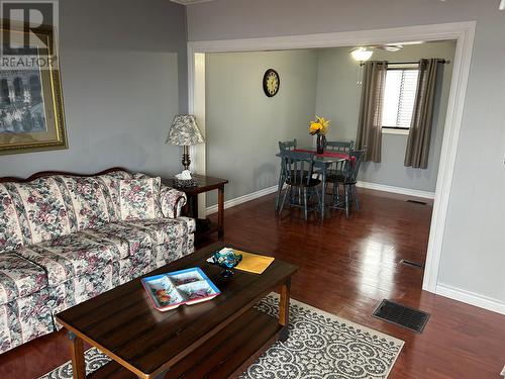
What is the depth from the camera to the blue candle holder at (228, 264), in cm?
227.8
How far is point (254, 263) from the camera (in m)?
2.35
